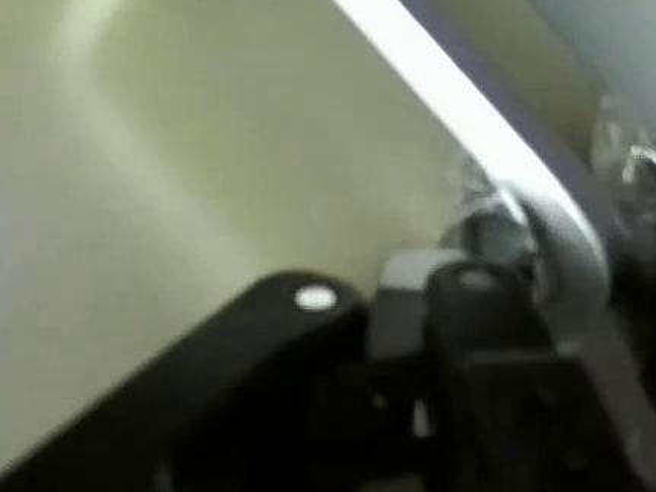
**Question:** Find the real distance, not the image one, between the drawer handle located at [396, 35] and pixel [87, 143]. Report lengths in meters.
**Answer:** 0.050 meters

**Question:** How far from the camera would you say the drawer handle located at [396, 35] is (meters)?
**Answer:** 0.170 meters

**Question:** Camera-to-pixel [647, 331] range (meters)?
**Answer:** 0.153 meters

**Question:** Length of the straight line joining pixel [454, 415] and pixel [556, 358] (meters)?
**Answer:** 0.011 meters

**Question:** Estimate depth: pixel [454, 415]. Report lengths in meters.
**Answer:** 0.107 meters

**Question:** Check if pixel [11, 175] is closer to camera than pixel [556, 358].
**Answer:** nope

